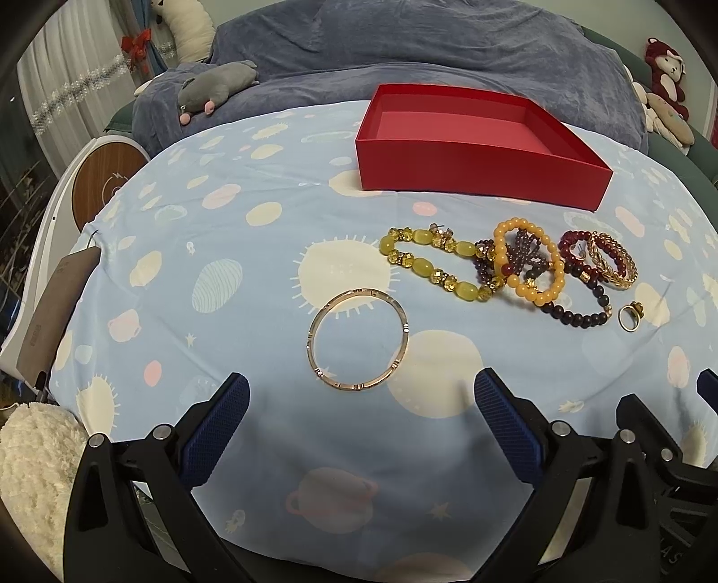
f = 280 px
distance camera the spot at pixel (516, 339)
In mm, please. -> 137
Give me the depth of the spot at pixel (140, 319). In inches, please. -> 6.9
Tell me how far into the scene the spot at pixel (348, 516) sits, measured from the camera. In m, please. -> 0.094
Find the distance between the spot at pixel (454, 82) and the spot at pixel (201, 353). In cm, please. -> 99.5
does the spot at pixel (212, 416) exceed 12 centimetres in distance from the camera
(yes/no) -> No.
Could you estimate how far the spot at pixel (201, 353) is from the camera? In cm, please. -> 15.3
